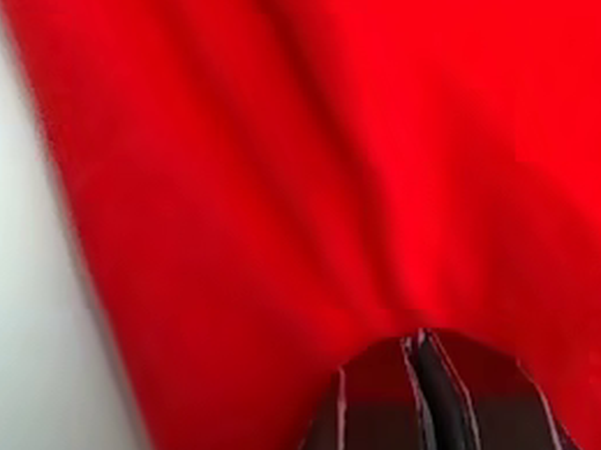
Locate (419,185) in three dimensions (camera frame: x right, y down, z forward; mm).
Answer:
(13, -4, 99)

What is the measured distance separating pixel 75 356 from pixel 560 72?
6.5 cm

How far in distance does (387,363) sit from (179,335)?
2.4 centimetres

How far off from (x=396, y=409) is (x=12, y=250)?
5.5 cm

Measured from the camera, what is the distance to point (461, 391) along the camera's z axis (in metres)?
0.075

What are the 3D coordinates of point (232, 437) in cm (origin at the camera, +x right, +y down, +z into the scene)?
(-0.7, 2.2, 9.5)

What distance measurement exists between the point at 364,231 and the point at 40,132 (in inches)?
1.66

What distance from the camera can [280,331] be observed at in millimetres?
96

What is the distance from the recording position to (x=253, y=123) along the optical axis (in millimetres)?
104

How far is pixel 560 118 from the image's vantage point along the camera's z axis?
0.335 feet

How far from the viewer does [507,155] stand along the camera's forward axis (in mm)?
100

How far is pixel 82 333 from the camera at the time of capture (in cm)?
10.5

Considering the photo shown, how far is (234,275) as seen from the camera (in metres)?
0.098

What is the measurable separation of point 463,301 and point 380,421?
0.082ft

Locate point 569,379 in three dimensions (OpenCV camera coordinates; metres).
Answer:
(0.028, 0.016, 0.091)

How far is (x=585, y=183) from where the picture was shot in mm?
99

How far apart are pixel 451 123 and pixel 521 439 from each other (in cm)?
4.2

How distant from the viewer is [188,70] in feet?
0.351
